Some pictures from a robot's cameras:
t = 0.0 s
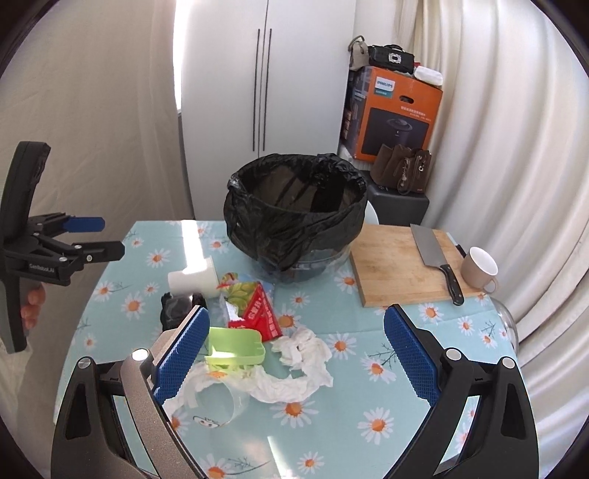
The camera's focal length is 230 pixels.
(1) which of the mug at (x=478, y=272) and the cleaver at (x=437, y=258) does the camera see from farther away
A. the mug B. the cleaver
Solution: B
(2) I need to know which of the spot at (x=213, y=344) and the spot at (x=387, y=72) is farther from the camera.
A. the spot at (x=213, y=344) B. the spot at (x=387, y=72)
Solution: B
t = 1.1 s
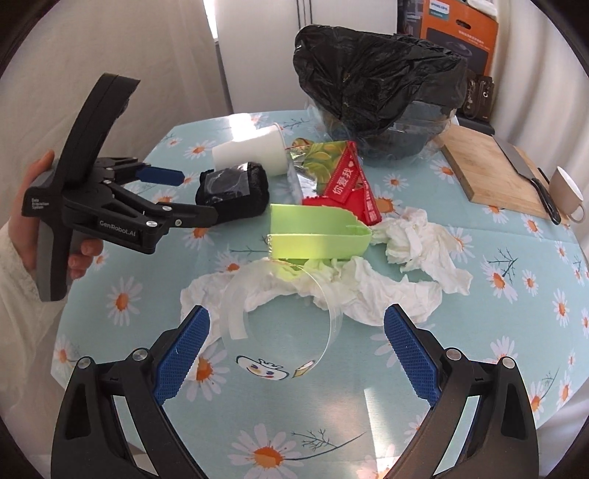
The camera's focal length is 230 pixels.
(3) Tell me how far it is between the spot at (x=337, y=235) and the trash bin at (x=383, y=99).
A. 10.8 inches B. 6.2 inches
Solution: B
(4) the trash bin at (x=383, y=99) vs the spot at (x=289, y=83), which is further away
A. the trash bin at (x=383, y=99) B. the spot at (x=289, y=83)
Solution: B
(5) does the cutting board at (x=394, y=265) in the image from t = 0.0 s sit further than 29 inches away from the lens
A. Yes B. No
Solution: B
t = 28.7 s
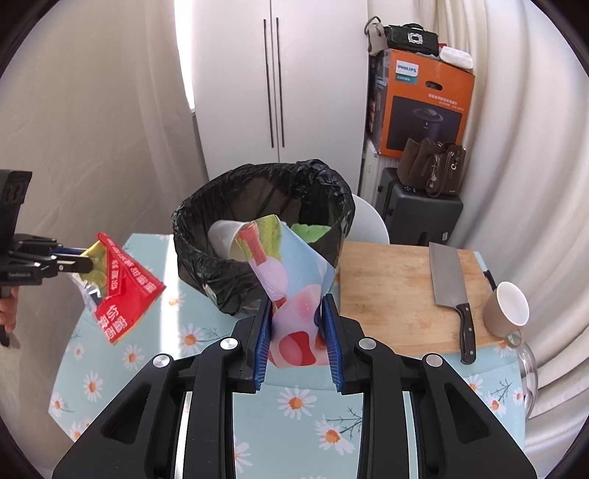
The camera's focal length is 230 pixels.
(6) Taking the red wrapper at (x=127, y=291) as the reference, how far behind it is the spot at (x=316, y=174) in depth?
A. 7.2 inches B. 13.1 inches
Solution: A
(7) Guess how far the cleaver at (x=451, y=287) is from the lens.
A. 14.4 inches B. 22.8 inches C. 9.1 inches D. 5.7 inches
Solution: A
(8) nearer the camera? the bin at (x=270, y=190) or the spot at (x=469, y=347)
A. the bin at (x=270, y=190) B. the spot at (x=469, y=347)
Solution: B
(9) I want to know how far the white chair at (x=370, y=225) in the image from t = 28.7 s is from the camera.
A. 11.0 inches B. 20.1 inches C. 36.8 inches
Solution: B
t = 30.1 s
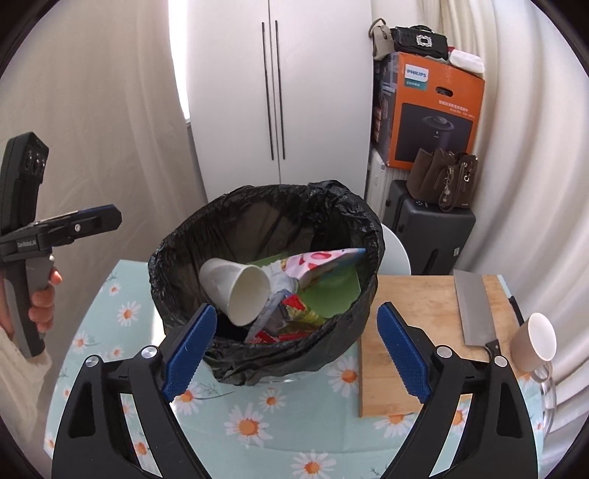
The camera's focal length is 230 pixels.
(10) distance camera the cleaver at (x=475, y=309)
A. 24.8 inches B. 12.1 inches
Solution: B
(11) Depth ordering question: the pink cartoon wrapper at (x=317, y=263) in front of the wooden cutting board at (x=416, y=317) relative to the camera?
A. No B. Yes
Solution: B
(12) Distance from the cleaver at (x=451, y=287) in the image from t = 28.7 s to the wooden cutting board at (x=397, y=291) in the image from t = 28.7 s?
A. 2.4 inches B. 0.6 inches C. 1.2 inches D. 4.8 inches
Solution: D
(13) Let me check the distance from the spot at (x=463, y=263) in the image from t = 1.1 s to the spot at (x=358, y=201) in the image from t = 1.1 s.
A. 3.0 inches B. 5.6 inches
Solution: B
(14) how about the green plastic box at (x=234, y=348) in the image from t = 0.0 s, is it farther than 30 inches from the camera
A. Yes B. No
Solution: B
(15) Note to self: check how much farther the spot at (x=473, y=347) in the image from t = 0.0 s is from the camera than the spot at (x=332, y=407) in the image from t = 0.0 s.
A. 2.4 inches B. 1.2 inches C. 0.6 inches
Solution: A
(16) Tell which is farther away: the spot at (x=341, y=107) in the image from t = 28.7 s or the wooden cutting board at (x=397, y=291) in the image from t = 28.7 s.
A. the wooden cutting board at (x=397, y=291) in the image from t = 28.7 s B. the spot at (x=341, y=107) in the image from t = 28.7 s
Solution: B
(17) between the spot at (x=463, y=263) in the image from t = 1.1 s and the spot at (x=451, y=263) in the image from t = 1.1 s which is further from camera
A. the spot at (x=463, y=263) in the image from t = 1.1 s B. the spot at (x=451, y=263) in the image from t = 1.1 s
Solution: A
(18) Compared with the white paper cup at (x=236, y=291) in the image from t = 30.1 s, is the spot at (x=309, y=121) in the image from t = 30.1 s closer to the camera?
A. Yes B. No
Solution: B
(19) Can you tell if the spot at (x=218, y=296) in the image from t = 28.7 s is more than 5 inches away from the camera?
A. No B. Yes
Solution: B
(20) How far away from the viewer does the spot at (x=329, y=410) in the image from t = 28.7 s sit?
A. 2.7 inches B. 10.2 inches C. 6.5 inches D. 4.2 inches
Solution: B
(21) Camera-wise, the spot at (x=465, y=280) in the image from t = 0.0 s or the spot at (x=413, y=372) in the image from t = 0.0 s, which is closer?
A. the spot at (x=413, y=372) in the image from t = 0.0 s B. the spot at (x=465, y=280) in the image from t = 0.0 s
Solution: A
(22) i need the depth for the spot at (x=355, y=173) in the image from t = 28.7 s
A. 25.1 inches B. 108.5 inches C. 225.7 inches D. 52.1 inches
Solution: D
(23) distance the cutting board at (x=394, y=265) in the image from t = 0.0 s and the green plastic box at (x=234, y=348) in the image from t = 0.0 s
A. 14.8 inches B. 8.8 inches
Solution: A
